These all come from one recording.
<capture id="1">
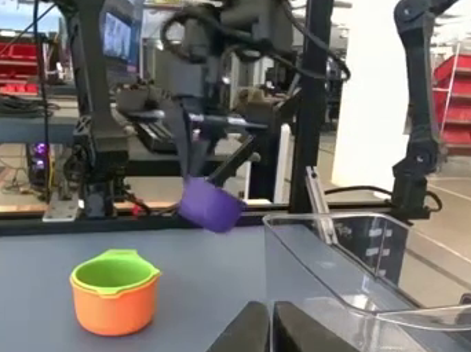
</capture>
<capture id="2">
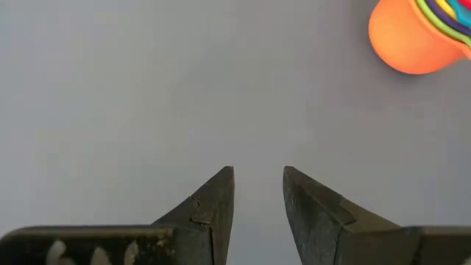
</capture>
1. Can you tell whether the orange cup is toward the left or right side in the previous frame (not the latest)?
left
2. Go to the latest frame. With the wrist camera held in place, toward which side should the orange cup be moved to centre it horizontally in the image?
left
